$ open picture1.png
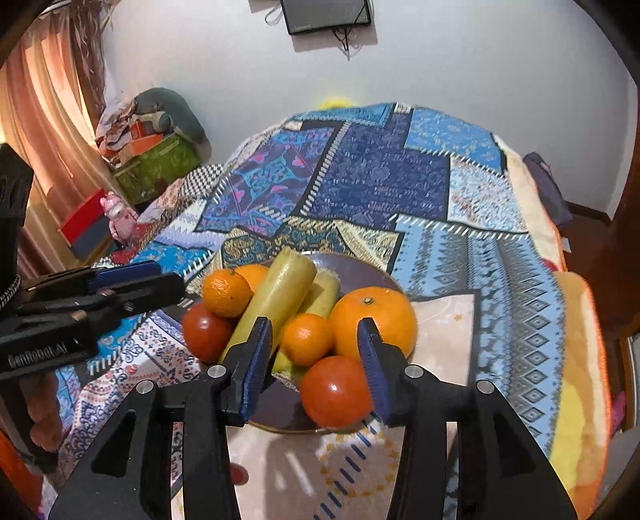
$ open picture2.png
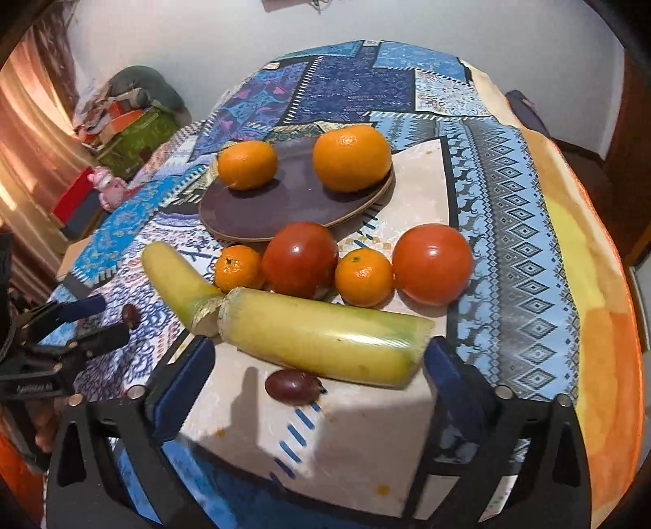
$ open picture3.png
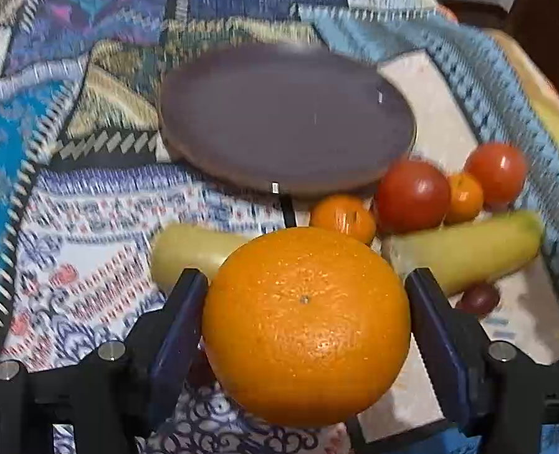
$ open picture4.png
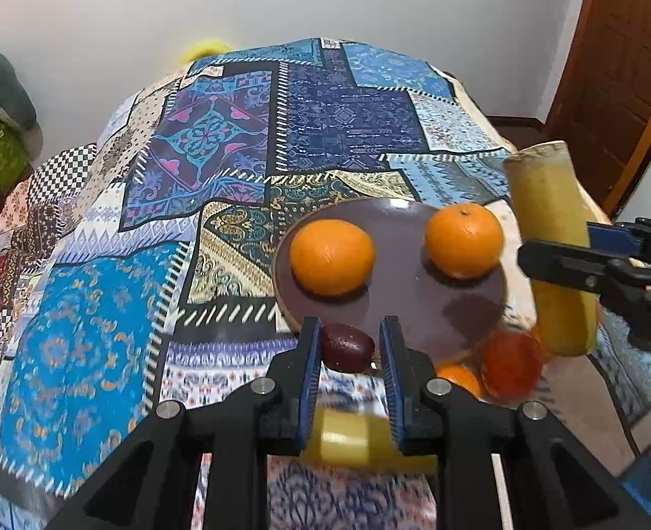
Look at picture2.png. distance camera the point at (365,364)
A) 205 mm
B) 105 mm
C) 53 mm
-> B
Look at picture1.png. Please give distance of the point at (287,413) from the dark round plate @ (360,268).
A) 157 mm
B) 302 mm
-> A
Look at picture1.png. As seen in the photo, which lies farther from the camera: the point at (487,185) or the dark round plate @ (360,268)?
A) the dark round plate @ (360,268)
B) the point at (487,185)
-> B
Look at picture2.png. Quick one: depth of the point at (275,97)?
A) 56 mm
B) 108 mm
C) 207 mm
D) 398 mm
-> D
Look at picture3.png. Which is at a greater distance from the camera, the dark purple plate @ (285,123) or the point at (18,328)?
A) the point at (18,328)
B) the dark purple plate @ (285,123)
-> B
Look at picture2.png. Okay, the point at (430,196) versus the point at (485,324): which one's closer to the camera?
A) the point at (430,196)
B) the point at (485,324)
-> B
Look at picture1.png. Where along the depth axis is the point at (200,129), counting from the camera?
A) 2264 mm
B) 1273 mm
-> B
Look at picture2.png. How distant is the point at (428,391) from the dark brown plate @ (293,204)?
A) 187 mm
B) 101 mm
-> A
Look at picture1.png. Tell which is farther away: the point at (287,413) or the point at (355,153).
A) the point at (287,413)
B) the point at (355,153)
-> B
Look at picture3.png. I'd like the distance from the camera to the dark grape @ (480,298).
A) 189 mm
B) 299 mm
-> A
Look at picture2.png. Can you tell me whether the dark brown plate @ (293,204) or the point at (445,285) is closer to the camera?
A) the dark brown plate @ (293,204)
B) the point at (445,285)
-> B
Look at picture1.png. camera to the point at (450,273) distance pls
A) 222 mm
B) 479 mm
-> A
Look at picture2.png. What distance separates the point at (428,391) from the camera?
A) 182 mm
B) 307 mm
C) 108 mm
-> C
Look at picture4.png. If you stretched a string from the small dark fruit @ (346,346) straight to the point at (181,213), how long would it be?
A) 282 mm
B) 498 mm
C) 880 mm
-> A
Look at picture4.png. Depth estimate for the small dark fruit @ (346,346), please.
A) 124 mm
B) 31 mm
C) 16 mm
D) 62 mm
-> A
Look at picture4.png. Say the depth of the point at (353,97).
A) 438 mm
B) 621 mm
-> A
